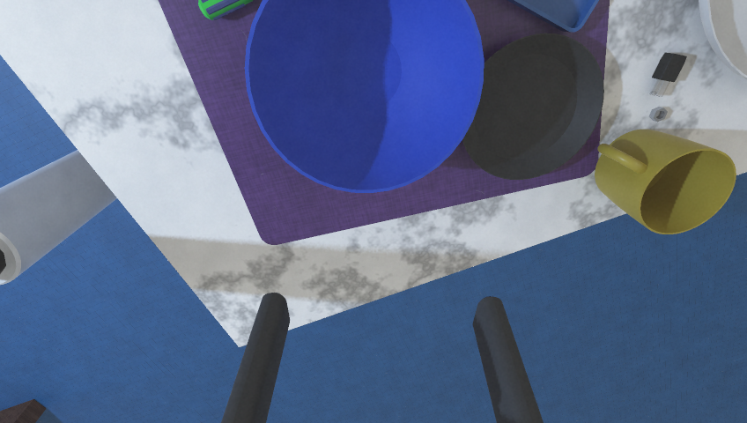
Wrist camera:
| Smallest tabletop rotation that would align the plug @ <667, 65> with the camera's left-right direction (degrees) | 80° |
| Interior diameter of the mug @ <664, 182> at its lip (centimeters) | 9 centimeters |
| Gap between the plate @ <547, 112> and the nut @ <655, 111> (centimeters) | 7 centimeters |
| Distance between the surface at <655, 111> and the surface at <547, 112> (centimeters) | 11 centimeters |
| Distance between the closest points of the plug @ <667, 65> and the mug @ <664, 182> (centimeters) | 3 centimeters |
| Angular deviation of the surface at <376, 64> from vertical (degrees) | 90° |
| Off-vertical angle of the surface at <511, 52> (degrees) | 52° |
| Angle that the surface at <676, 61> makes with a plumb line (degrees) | 87° |
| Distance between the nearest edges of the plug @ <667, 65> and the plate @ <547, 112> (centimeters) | 6 centimeters |
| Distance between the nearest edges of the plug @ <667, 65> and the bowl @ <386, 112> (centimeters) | 21 centimeters |
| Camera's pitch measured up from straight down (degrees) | 28° |
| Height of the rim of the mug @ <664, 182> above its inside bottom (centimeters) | 7 centimeters |
